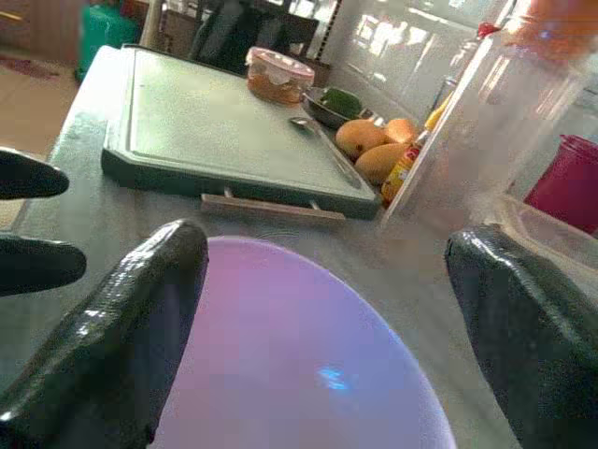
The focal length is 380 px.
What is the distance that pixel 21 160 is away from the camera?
201 mm

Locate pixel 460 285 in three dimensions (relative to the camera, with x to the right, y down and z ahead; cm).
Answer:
(4.1, 1.7, 9.4)

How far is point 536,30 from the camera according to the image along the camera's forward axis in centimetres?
27.3

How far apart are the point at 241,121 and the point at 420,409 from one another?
38.7cm

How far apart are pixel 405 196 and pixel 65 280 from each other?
0.27 meters

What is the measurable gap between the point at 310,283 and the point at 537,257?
0.411 feet

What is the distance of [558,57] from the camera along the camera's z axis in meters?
0.27

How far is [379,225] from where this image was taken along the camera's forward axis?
15.72 inches

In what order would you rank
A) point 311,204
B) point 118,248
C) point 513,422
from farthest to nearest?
point 311,204
point 118,248
point 513,422

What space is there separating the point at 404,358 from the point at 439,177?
0.19 meters

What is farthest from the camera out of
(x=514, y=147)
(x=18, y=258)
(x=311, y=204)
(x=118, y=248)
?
(x=311, y=204)

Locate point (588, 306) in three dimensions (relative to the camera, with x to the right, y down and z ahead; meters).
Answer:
(0.049, 0.015, 0.063)

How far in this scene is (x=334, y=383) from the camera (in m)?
0.19

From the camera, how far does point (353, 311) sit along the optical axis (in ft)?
0.62

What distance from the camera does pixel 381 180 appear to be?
1.577 feet

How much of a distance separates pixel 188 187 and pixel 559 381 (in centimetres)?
29.5

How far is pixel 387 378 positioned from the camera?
178 millimetres

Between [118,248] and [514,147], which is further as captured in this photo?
[514,147]

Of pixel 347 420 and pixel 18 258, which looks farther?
pixel 347 420

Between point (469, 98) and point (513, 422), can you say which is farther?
point (469, 98)

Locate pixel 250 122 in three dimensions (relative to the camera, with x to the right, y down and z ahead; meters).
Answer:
(-0.061, -0.120, 0.476)

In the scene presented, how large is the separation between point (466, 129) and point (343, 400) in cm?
23.4

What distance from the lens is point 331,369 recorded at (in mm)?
190
